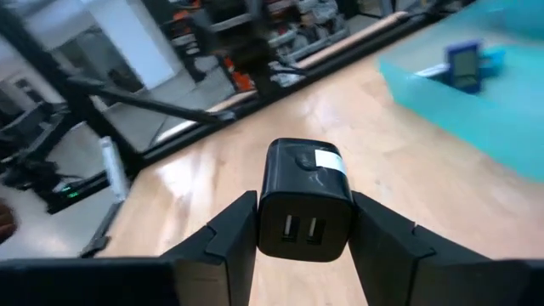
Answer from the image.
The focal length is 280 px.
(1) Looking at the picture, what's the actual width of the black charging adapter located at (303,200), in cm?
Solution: 3.0 cm
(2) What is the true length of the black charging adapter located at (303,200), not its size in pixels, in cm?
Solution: 4.9 cm
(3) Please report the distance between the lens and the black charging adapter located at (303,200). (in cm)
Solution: 9.3 cm
